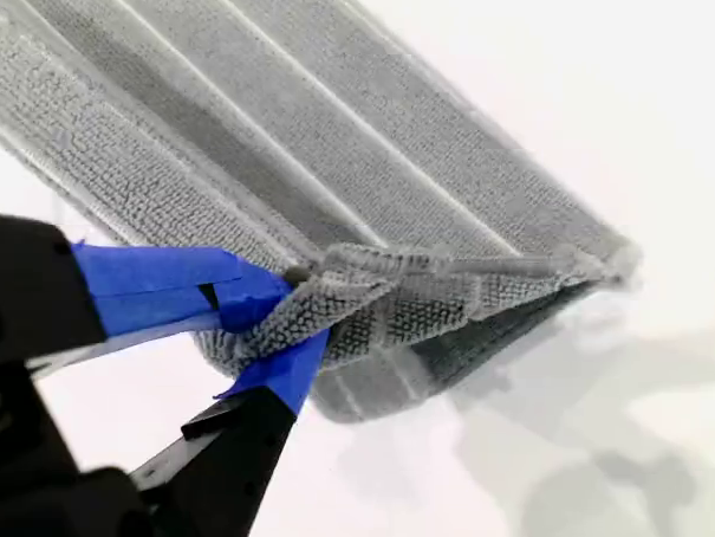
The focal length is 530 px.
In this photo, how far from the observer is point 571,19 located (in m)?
0.146

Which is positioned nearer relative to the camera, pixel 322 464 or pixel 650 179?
pixel 650 179

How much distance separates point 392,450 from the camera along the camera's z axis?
22.0cm

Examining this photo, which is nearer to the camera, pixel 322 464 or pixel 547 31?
pixel 547 31

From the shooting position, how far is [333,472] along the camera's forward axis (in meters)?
0.238

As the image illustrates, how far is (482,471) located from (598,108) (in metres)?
0.135

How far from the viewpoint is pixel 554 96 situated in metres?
0.155

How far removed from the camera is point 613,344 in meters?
0.172

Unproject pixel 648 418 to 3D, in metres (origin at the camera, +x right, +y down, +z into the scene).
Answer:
(0.094, 0.048, 0.174)

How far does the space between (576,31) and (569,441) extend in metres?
0.133

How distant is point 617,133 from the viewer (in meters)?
0.150

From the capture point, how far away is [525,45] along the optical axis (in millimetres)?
154

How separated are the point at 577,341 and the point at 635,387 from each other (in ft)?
0.074

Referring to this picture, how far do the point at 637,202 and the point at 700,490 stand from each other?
3.77 inches

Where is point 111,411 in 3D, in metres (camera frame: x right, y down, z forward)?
(-0.122, 0.071, 0.268)

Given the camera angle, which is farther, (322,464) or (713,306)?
(322,464)

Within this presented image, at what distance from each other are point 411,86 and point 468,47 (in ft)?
0.070

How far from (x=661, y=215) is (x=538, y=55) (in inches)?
2.27

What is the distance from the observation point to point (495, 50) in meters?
0.158

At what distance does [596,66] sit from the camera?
0.481ft

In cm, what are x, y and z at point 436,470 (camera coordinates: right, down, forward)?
(3.1, 8.0, 21.3)
